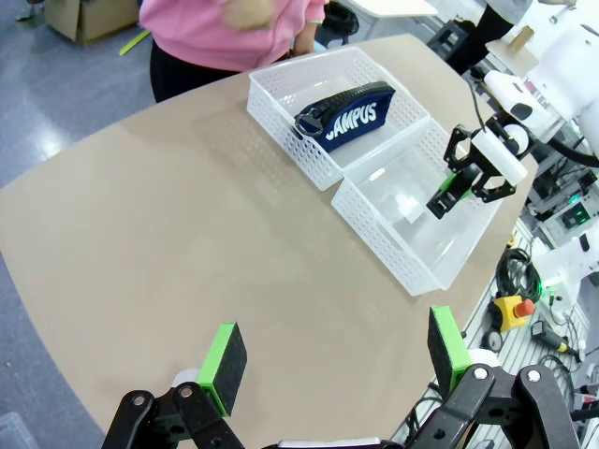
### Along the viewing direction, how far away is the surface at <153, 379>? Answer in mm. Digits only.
330

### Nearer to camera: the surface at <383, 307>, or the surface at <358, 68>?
surface at <383, 307>

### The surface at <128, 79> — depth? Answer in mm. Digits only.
1622

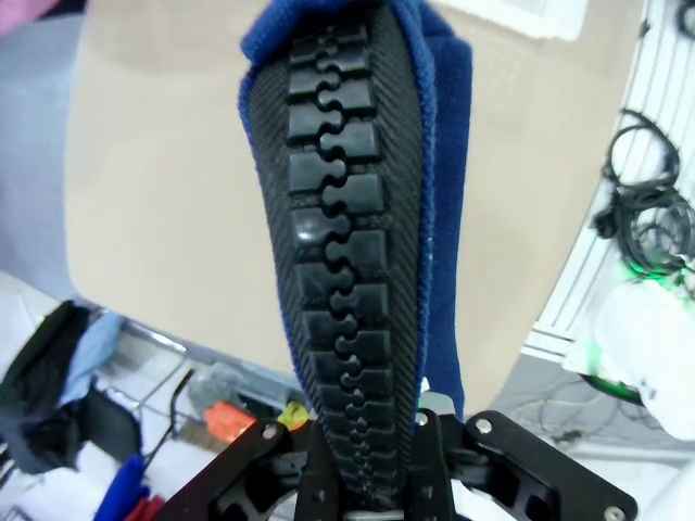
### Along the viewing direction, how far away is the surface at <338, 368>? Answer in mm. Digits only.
66

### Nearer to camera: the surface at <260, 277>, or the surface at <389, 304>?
surface at <389, 304>

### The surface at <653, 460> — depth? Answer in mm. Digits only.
1493

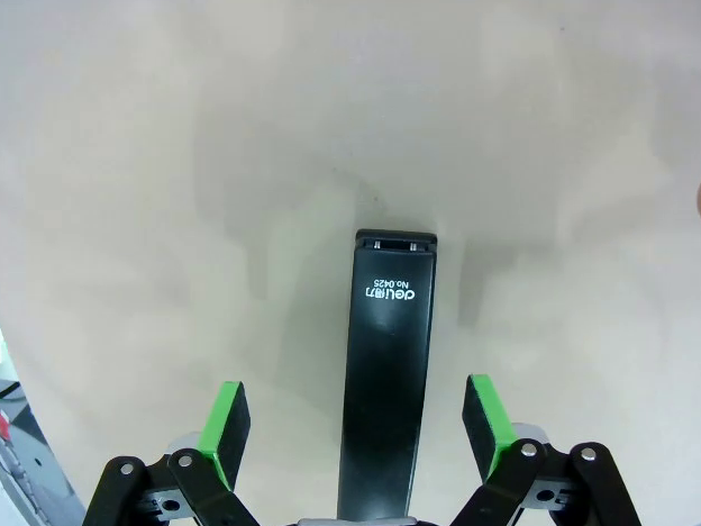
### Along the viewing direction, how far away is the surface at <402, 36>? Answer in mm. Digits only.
143

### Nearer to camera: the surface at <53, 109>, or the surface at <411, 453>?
surface at <411, 453>

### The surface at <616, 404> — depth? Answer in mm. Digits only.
167

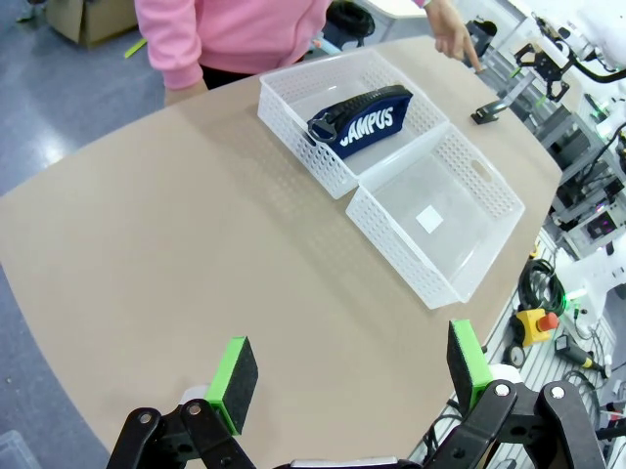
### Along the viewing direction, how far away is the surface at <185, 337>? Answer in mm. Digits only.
367

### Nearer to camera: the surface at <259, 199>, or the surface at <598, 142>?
surface at <259, 199>

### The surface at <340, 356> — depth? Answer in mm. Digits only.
419

